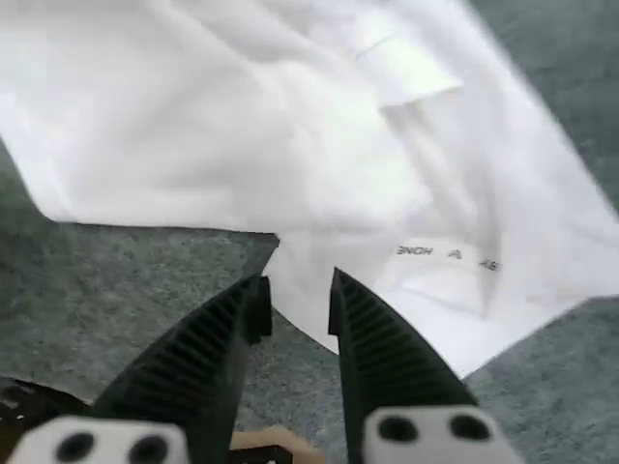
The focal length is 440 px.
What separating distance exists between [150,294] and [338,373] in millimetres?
94

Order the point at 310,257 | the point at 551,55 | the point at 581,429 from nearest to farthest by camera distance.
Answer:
the point at 551,55 → the point at 310,257 → the point at 581,429

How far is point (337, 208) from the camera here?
168 millimetres

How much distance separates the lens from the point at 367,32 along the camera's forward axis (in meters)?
0.14

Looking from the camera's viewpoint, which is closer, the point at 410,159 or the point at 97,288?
the point at 410,159

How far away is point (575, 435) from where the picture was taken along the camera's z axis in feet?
0.73

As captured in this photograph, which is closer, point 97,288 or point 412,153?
point 412,153

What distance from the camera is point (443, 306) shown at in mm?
188

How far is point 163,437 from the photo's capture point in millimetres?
74

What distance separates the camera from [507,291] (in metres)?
0.18

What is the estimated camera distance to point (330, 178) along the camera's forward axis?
16.2 cm

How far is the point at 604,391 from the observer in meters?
0.21

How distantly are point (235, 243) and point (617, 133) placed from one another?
142 millimetres

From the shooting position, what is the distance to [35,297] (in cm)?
19.5

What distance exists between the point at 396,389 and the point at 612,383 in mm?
178

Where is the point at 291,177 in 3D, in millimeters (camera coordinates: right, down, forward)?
(-5, -18, 162)

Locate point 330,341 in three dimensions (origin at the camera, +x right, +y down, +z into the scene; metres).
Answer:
(0.012, 0.052, 0.200)

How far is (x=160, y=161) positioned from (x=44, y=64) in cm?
4.8

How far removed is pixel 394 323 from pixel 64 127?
0.436 ft

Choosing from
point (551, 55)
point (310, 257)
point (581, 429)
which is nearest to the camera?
point (551, 55)

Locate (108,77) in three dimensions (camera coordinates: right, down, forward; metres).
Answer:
(-0.066, -0.050, 0.149)

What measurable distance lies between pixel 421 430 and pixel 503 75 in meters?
0.12
